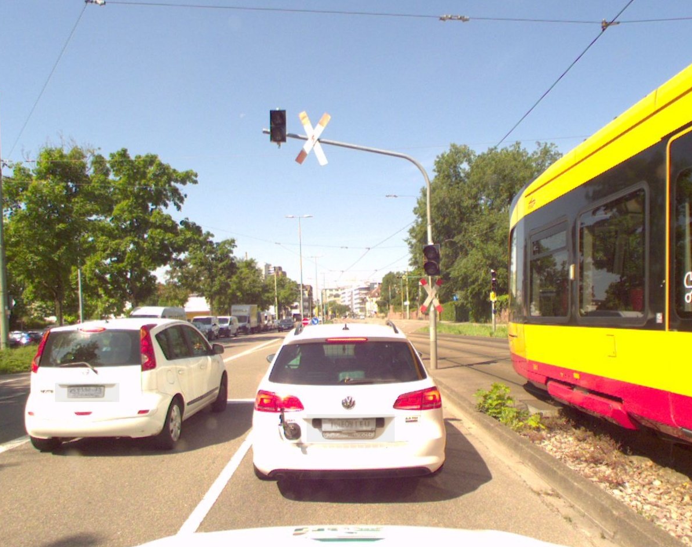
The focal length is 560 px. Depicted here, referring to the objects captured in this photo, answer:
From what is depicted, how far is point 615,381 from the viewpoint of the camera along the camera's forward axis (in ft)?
18.5

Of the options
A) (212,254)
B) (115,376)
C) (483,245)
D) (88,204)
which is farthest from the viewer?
(212,254)

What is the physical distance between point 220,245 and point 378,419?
54061 millimetres

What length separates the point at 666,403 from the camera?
188 inches

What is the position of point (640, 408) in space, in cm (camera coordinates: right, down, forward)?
(271, 124, 520)

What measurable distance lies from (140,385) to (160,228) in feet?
101

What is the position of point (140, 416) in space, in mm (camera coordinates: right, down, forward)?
(-2217, 1531, 5903)

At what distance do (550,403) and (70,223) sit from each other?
22.1 m

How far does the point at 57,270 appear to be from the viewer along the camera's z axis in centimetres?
2364

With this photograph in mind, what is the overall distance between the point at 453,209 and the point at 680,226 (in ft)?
171

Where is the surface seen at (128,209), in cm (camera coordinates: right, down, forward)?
(-1251, -350, 3214)

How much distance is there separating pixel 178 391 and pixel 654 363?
4999 mm

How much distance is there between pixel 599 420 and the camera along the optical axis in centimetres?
717

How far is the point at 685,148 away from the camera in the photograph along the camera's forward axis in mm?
4689

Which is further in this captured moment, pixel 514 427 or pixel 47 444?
pixel 514 427

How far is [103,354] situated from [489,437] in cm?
466

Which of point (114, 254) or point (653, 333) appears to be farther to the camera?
point (114, 254)

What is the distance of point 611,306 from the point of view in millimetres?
5858

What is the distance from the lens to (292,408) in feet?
15.4

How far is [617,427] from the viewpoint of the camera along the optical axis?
676cm

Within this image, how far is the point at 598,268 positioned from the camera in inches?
238

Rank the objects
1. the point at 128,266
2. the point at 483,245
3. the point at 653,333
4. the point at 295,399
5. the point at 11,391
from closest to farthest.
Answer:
the point at 295,399, the point at 653,333, the point at 11,391, the point at 128,266, the point at 483,245

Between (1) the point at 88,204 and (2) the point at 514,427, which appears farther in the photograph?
(1) the point at 88,204
